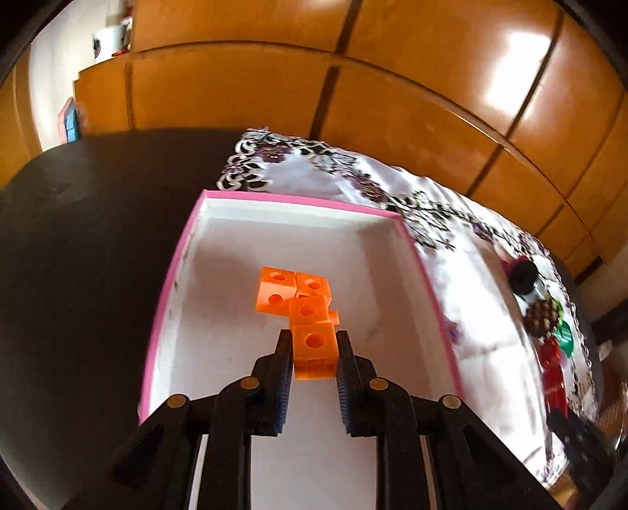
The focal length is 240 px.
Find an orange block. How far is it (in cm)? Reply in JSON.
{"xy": [278, 284], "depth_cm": 12.2}
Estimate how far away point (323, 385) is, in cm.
14.3
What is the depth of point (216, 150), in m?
0.288
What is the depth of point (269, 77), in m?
0.293
